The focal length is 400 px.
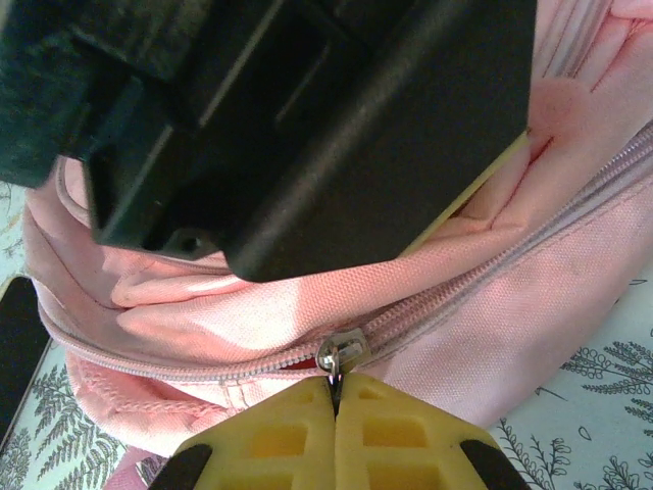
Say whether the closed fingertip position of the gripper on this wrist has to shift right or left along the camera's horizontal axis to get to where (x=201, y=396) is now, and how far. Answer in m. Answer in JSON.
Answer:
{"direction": "left", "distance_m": 0.040}

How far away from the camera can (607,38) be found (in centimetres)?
12.1

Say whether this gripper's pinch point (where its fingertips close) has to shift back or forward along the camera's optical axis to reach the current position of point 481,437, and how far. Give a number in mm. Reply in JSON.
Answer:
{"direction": "back", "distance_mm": 29}

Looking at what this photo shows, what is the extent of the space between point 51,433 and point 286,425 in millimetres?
233

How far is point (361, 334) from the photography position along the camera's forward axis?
9.7cm

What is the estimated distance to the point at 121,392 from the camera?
5.27 inches

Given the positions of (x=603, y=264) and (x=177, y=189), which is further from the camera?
(x=603, y=264)

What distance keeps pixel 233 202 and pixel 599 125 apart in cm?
9.7

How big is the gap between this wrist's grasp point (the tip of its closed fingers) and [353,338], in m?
0.014

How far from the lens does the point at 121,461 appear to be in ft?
0.635

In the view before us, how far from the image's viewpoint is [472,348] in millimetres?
114

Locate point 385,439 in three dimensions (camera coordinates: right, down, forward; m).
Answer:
(0.010, 0.035, 0.071)

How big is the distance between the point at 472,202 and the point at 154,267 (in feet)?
0.343

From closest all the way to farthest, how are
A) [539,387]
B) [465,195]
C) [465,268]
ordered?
[465,195]
[465,268]
[539,387]

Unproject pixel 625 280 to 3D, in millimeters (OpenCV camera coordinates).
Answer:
(91, 11, 121)

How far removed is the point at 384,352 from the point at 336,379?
24 mm

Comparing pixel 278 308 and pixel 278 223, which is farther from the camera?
pixel 278 308

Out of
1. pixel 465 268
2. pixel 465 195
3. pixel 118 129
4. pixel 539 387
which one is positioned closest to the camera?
pixel 118 129

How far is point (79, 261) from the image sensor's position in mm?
157

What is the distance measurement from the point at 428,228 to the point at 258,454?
52 millimetres

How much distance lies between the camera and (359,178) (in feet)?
0.196

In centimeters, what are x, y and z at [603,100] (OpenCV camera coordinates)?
(7.3, -3.8, 10.5)

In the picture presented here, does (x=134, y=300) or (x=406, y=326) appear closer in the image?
(x=406, y=326)

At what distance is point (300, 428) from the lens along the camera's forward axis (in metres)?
0.070

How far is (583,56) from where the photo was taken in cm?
12.0

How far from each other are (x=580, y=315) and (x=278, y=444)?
0.098 metres

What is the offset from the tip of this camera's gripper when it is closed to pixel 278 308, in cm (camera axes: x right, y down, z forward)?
(-1.4, -2.0, 0.4)
